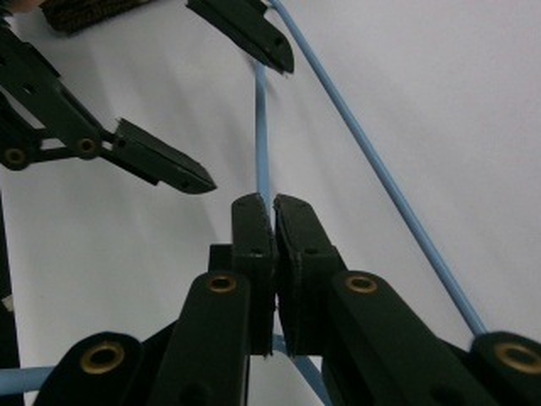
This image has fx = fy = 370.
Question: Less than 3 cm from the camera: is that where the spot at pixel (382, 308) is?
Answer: Nope

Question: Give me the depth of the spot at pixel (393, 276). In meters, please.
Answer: 0.166 m

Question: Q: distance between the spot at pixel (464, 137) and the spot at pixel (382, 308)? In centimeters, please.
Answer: 15.7 cm

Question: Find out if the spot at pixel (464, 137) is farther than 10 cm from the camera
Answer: Yep

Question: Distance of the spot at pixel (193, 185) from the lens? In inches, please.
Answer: 5.5 in

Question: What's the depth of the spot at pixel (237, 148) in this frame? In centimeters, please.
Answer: 20.1 cm

